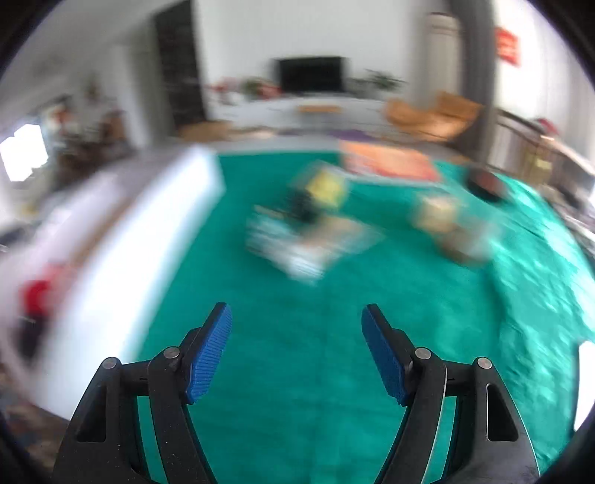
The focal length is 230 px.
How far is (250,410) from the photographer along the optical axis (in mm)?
151

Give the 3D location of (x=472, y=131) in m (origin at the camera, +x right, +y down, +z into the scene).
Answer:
(1.962, -1.271, 1.730)

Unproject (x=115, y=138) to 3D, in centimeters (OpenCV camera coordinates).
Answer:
(-307.6, -185.5, 272.4)

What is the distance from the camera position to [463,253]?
25.3cm

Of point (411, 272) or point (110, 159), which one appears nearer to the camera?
point (411, 272)

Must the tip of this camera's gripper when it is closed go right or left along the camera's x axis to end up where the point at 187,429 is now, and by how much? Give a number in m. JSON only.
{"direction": "left", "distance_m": 0.028}

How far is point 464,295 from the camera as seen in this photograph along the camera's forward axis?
212 millimetres

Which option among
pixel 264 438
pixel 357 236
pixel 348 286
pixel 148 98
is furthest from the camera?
pixel 148 98

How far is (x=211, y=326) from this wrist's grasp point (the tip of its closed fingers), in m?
0.06

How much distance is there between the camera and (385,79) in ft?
6.85

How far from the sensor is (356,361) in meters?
0.18

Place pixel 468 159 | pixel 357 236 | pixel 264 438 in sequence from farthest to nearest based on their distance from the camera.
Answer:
pixel 468 159, pixel 357 236, pixel 264 438

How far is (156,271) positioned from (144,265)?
2.3 centimetres

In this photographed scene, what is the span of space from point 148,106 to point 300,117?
103.23 inches

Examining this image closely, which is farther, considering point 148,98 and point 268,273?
point 148,98

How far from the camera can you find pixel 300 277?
0.25 meters

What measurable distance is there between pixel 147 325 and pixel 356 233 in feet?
0.95

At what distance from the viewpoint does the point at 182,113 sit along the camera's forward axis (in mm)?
2678

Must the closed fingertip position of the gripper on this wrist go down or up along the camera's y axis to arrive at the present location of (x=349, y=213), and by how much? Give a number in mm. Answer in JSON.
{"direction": "up", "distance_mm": 86}

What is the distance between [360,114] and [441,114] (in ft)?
3.28

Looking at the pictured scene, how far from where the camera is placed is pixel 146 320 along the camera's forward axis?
0.22 meters

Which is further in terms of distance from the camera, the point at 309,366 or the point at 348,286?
the point at 348,286

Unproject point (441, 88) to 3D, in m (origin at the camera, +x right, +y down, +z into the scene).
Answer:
(1.692, -1.811, 1.766)

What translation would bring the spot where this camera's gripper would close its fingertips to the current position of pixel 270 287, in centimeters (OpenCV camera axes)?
(-2.7, 0.8, 11.7)

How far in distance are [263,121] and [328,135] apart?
2.904ft

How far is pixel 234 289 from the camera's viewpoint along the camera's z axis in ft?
0.81

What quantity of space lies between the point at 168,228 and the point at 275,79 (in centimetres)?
291.3
